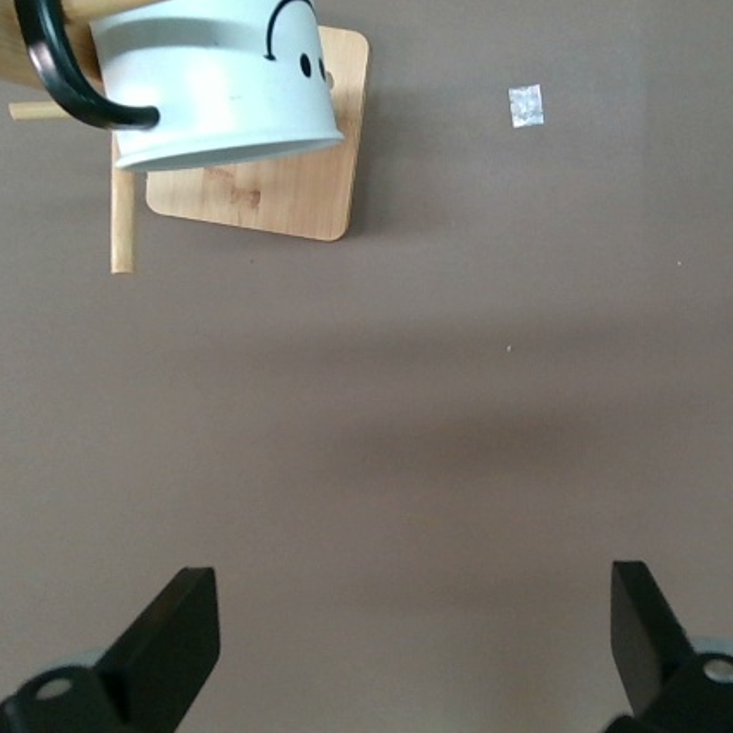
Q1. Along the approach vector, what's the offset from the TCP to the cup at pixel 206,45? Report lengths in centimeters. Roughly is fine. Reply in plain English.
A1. Looking down the gripper's axis, the fingertips are behind the cup at pixel 206,45 by 9 centimeters.

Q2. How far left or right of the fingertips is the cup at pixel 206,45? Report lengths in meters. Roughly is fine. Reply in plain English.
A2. Seen from the wrist camera, the cup at pixel 206,45 is offset from the fingertips by 0.08 meters to the left.

